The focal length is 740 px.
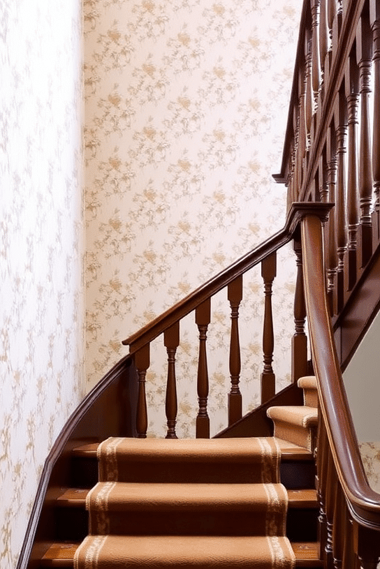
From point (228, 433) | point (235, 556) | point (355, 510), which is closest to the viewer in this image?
point (355, 510)

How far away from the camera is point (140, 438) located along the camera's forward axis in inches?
137

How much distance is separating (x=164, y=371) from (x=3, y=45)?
2.54 m

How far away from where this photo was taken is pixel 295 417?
9.78 ft

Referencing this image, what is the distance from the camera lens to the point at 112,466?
9.95 feet

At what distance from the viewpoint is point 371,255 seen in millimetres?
2489

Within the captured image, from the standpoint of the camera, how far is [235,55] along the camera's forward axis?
491 centimetres

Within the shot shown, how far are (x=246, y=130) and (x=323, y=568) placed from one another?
122 inches

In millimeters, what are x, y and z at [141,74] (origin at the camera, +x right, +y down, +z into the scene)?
(-309, -1331, 4859)

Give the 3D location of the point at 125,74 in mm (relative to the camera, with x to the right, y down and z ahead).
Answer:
(-411, -1329, 4851)

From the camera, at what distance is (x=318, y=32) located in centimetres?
365

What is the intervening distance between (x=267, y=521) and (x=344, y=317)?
836mm

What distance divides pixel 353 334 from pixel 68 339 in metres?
1.65

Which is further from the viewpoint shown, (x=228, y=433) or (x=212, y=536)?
(x=228, y=433)

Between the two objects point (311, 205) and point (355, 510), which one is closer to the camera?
point (355, 510)

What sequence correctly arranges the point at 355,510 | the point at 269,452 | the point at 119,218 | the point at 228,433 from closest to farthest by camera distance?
1. the point at 355,510
2. the point at 269,452
3. the point at 228,433
4. the point at 119,218

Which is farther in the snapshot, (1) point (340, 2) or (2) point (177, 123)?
(2) point (177, 123)

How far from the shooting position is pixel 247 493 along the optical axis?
2.75 m

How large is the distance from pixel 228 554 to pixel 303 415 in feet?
2.20

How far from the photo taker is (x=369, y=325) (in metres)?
2.61

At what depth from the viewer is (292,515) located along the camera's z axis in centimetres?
272

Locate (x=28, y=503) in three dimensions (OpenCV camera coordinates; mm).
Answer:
(-566, 768, 2547)

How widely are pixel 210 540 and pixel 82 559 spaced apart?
47cm
